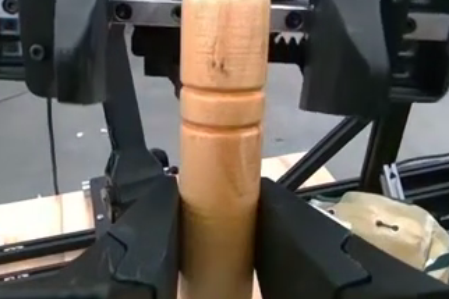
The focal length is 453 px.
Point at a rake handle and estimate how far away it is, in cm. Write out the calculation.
Position in the image: (223, 148)
Edge pixels: (179, 173), (260, 178)
Size in the image = √((260 - 179)² + (178 - 173)²) = 81 px
True size ≈ 1.6 cm
Depth = focal length × true size / size in the image = 453 × 1.6 / 81 = 8.9 cm
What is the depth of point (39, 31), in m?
0.15
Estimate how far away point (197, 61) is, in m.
0.08
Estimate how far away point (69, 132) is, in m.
2.48
